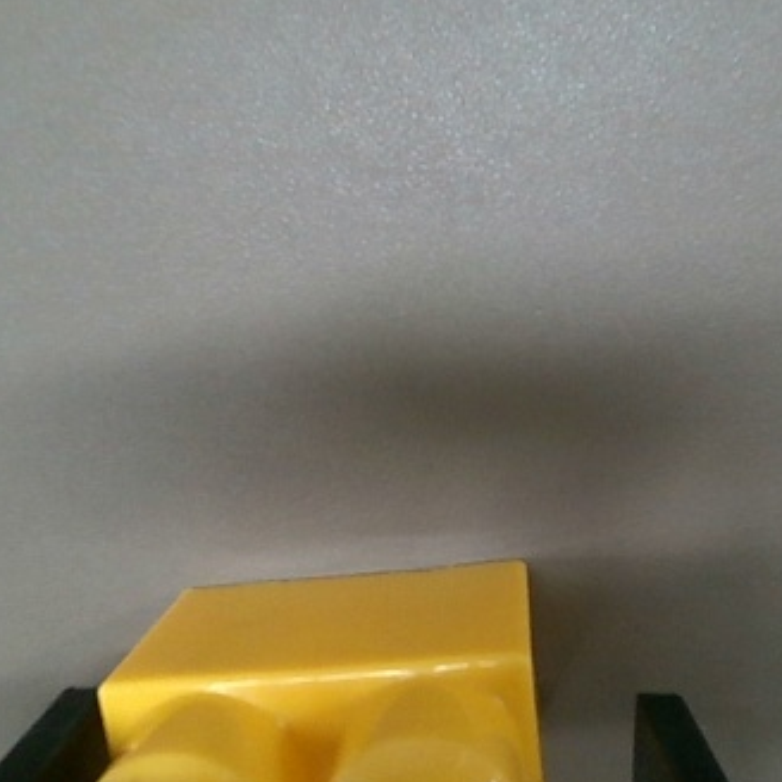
Operator: How far does the camera sit from the yellow block seen at (339, 725) in inches?
Robot: 5.1 inches
